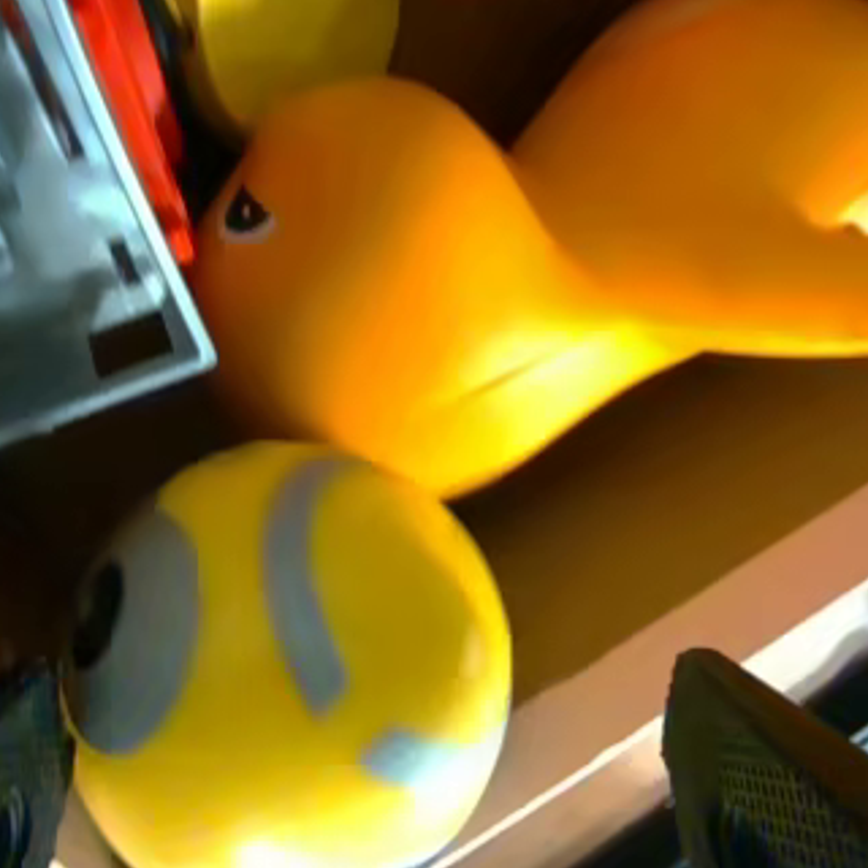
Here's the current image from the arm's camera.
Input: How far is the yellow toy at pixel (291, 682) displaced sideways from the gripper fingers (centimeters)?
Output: 0.8 left
